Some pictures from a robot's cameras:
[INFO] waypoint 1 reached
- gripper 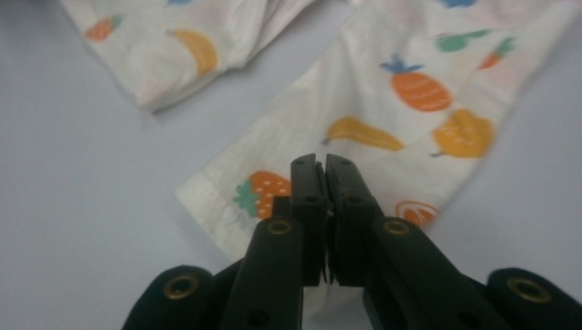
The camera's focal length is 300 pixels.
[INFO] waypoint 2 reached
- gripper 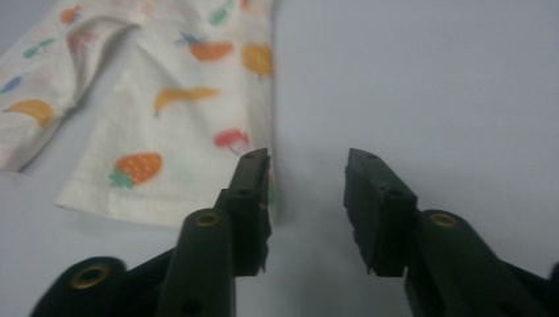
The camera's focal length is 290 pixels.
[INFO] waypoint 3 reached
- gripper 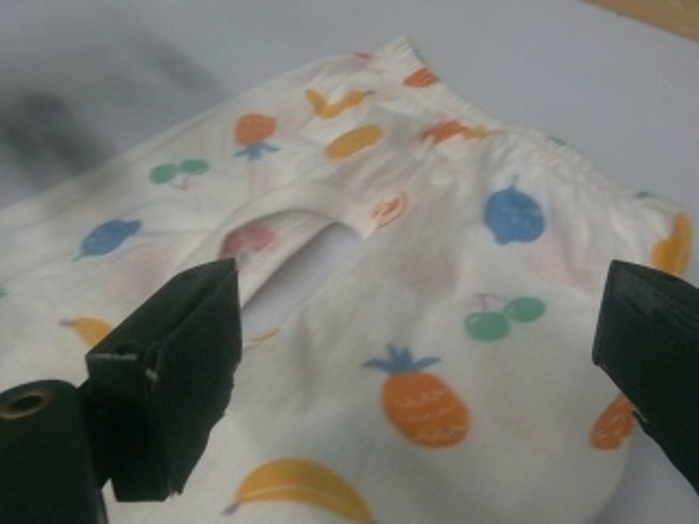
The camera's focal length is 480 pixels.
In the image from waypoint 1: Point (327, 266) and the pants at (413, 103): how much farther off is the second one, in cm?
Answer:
Roughly 8 cm.
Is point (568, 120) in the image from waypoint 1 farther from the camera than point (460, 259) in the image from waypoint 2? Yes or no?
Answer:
Yes.
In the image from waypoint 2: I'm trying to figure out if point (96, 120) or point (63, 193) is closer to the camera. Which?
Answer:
Point (63, 193).
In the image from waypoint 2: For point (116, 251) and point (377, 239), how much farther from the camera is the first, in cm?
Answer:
Roughly 8 cm.
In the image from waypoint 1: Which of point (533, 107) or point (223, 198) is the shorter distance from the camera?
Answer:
Point (223, 198).
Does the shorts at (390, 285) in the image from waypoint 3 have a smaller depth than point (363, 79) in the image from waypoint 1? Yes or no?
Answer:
No.
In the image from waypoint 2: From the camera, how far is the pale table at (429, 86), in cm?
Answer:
Roughly 16 cm.
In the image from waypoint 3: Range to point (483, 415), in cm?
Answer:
Roughly 16 cm.
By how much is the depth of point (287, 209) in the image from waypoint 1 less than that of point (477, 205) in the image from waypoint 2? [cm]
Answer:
4 cm.
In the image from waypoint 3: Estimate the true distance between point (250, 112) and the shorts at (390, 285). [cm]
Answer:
Roughly 15 cm.
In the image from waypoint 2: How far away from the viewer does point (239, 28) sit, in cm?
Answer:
Roughly 22 cm.
